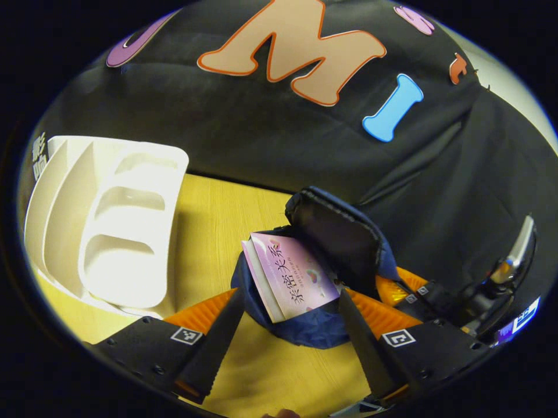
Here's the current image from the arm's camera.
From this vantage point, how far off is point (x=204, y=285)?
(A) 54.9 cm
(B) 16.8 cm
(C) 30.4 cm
C
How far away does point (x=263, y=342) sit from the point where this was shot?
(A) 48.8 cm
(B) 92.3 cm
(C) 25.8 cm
C
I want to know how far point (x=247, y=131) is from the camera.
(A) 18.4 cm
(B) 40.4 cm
B
